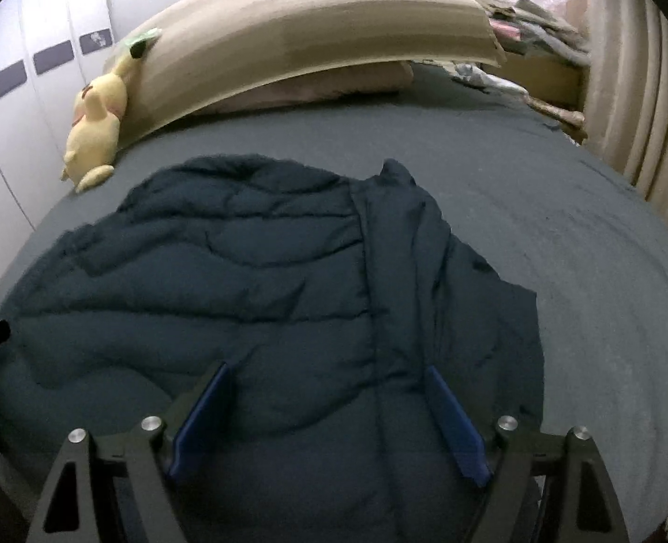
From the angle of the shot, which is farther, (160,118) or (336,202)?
(160,118)

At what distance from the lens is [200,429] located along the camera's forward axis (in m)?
0.079

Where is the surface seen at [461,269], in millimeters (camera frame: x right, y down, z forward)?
(74, -2, 154)

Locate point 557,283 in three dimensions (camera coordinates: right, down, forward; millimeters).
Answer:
(167, 7, 164)

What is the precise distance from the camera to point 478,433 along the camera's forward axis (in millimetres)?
69

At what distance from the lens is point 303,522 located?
0.256 ft

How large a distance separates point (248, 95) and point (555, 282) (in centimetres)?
60.9

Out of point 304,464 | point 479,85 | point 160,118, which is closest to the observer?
point 304,464

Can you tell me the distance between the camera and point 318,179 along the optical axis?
20.9 centimetres

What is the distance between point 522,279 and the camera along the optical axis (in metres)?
0.170

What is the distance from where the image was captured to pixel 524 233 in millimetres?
202

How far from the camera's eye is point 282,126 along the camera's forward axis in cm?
40.9

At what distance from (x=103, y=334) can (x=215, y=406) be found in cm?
10.1

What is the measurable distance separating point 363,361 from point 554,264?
0.175 meters

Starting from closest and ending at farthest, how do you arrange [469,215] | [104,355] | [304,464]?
[304,464] → [104,355] → [469,215]

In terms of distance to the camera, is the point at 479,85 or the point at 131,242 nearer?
the point at 131,242

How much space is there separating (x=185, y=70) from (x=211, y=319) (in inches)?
22.75

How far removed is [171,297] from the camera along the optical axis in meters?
0.142

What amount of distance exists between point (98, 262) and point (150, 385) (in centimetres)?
11.4

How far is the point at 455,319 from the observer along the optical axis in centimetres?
13.5

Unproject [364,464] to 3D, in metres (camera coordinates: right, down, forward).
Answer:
(0.013, 0.078, 0.096)

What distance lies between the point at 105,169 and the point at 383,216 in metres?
0.558

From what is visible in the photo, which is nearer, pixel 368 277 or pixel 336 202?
pixel 368 277
